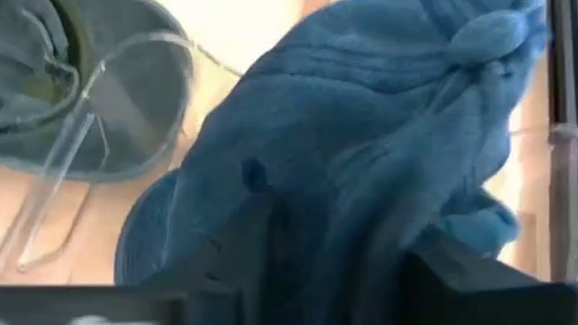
**Guess how far the spot at (297,131) is from the lens. Report lengths in inches. Number only.**
4.0

**How far off is the spot at (30,183) from whoever took this picture (inches)? Number only.**
10.9

**Can you tell how far the spot at (328,234) is from the camera (inches)? Number only.**
3.5

**Estimate how far from the lens the spot at (400,4) is. Report lengths in inches. Number only.**
4.0

**Can you tell how far the spot at (367,257) is from the camera (inches)? Number only.**
3.3

**What's the camera depth reading for the spot at (136,48) (inches)? Number only.**
11.7

**distance from camera to the spot at (513,39) (inches)? Number only.**
3.3

